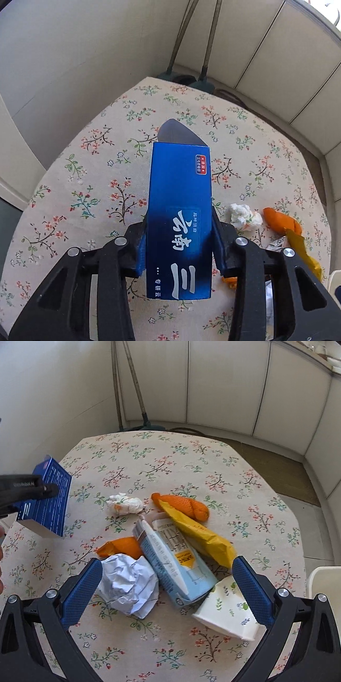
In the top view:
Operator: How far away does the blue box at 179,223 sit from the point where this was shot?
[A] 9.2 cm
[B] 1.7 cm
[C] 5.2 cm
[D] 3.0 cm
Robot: A
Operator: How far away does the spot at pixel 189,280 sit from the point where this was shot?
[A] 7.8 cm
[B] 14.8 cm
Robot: A
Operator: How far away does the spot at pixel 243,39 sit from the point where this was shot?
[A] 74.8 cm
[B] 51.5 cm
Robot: B
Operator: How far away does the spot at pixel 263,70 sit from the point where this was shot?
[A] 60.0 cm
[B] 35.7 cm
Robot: A
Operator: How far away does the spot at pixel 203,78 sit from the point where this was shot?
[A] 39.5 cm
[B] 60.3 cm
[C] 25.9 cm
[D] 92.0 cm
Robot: B
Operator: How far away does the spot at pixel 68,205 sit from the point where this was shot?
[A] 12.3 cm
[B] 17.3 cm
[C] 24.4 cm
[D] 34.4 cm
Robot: B
